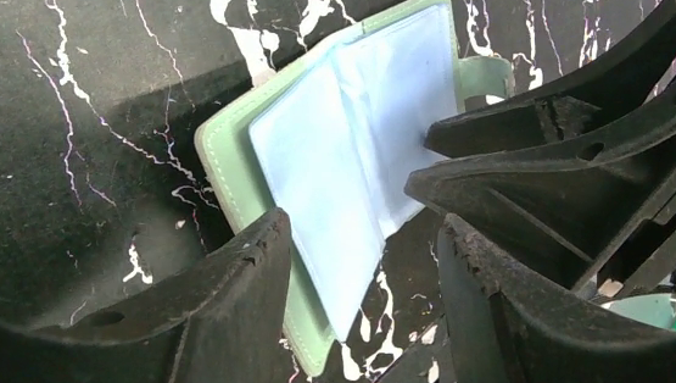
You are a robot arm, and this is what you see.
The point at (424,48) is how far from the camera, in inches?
9.3 in.

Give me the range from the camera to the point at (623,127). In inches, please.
6.6 in.

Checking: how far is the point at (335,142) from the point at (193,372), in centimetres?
14.3 cm.

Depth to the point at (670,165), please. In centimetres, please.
16.0 cm.

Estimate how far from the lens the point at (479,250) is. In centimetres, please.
10.9 cm.

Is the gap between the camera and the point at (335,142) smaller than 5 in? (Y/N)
N.

